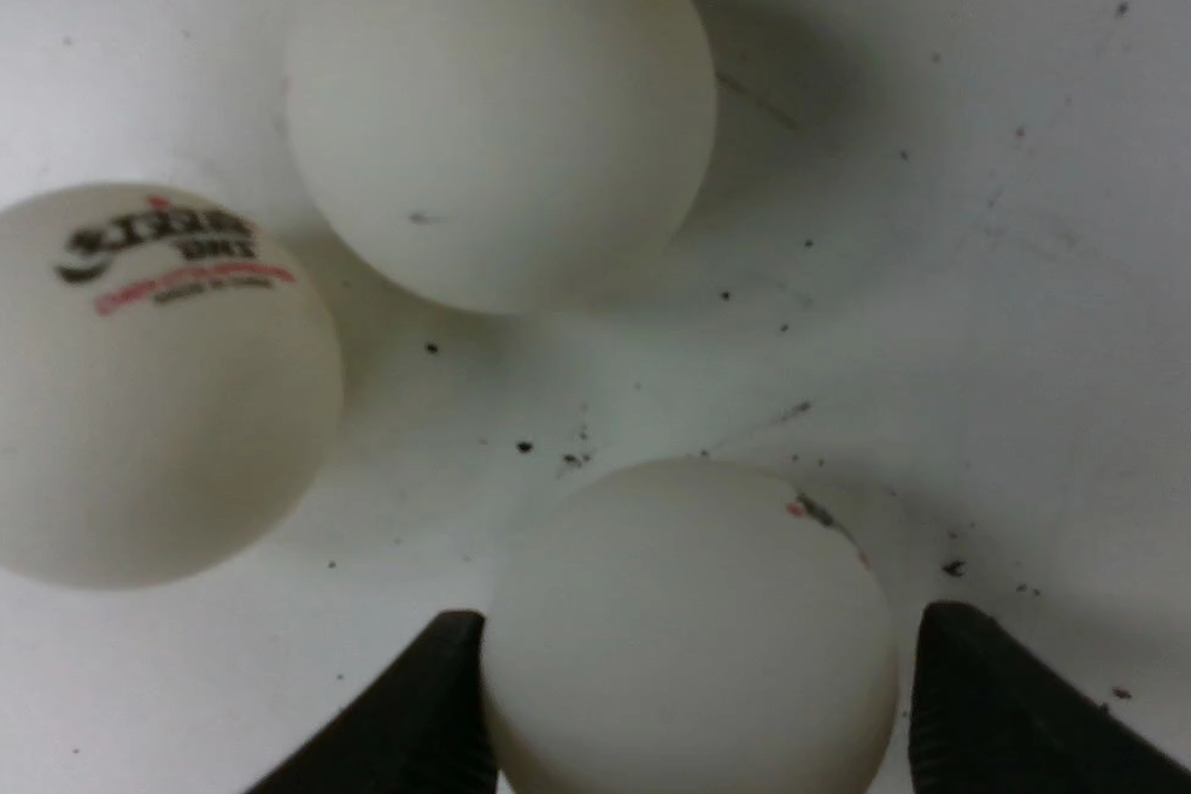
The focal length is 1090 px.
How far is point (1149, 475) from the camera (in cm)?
13.1
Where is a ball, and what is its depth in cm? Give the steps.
Position in the image: (117, 348)
Edges: (115, 184), (115, 586)
Apparent size = 586 - 184 = 402 px
True size ~ 3.9 cm
Distance = focal length * true size / apparent size = 1090 * 3.9 / 402 = 10.6 cm
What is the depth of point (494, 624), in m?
0.101
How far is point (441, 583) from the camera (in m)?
0.136
